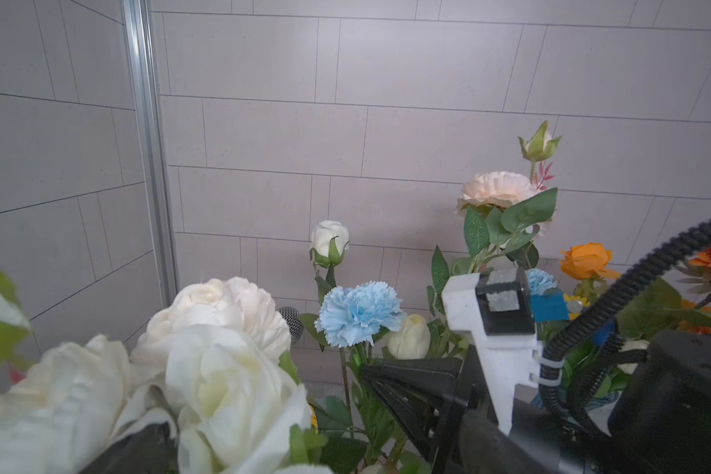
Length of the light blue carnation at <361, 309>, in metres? About 0.069 m.
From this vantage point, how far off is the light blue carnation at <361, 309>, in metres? About 0.245 m.
